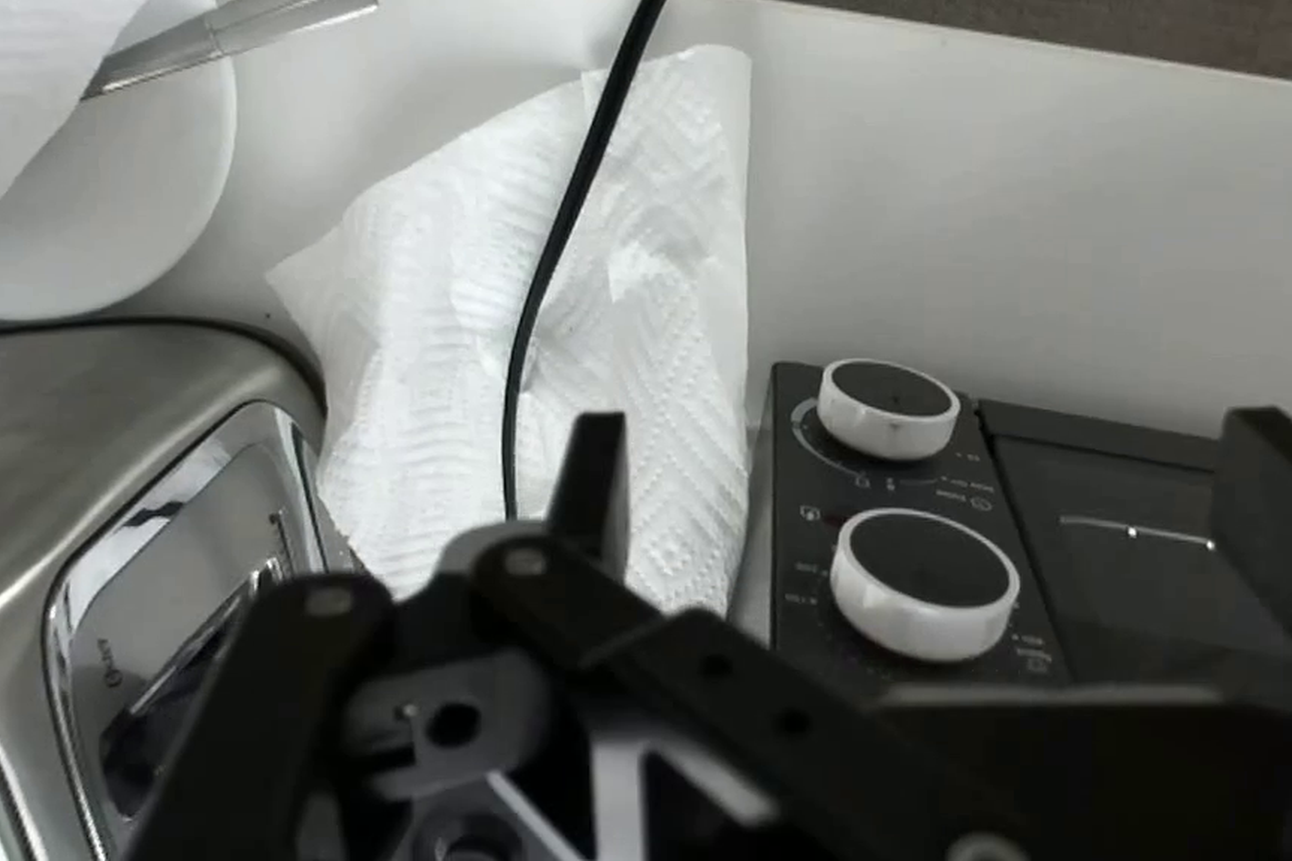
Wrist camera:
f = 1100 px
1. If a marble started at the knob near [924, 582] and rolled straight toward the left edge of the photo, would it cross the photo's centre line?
yes
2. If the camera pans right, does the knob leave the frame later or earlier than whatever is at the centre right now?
later
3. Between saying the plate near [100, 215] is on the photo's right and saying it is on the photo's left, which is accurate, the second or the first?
the second
